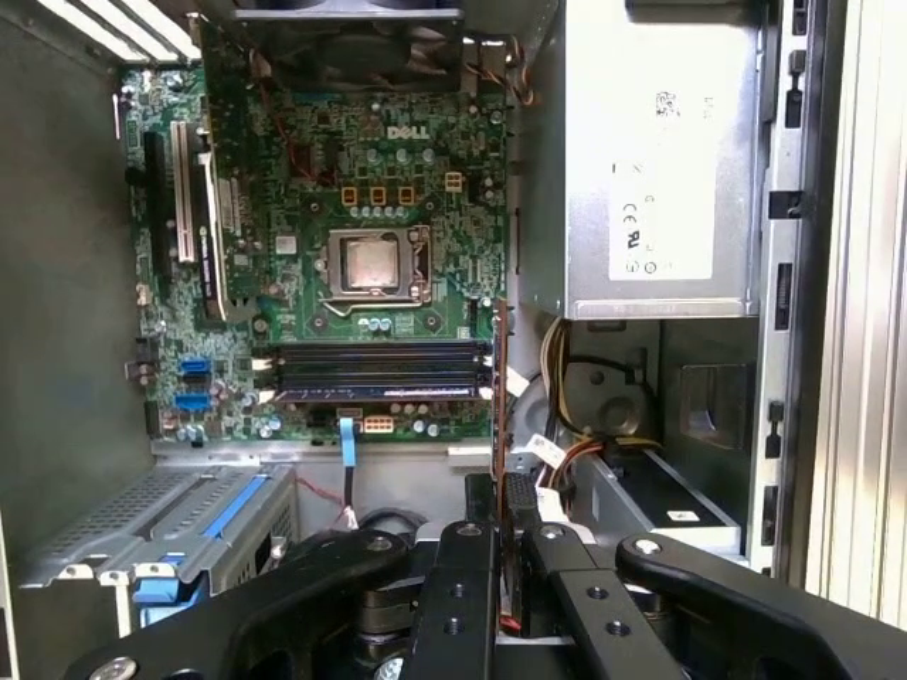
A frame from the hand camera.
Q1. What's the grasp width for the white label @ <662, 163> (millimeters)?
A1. Roughly 43 mm

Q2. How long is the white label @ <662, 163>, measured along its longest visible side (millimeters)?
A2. Roughly 75 mm

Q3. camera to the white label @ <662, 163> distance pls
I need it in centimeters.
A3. Roughly 22.5 cm

